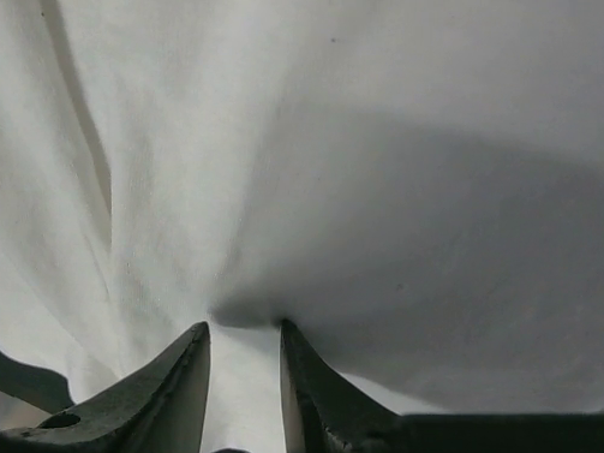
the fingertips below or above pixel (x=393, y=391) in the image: above
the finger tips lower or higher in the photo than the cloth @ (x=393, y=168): lower
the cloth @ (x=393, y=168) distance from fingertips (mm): 77
